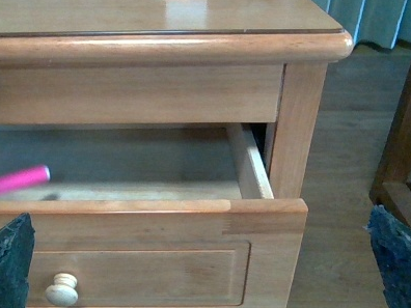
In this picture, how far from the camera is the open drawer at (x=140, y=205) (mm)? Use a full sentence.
The open drawer at (x=140, y=205) sits 307 mm from the camera.
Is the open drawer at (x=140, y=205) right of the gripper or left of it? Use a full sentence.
The side of the gripper that the open drawer at (x=140, y=205) is on is the left.
